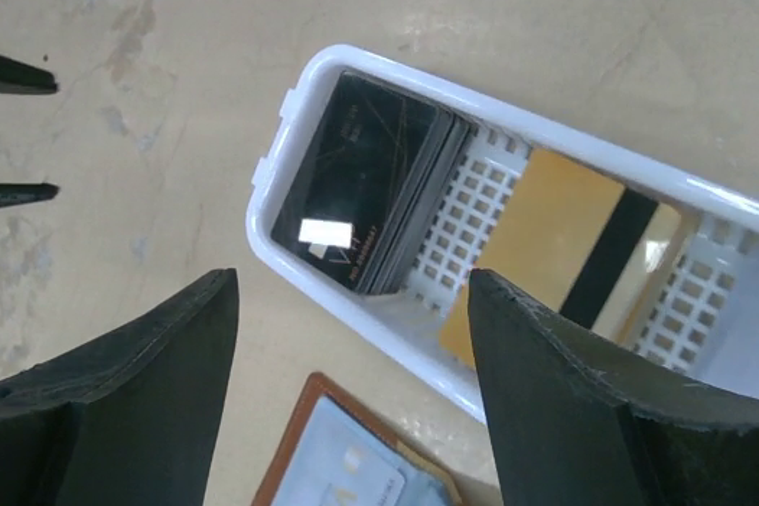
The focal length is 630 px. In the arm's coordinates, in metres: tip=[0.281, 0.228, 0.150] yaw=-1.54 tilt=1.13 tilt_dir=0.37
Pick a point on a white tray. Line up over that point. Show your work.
White tray: pixel (398, 319)
Where the gripper would land: (540, 296)
Offset right in the picture ≈ -0.050 m
Offset up in the picture ≈ -0.009 m
Picture right, in the arm's axes = (cos(yaw), sin(yaw)) = (cos(-1.54), sin(-1.54)) = (0.031, -1.000)
Picture up, in the arm's axes = (-sin(yaw), cos(yaw)) = (1.000, 0.031)
Move = offset right · picture right + offset up · picture up = -0.050 · (0.031, -1.000) + (-0.009) · (1.000, 0.031) = (-0.011, 0.050) m
New position = tip + move = (0.281, 0.228) + (-0.011, 0.050) = (0.270, 0.278) m
Length of the move = √((-0.011)² + 0.050²) = 0.051 m
Already lined up (within 0.02 m)? 0.051 ≥ 0.02, so no
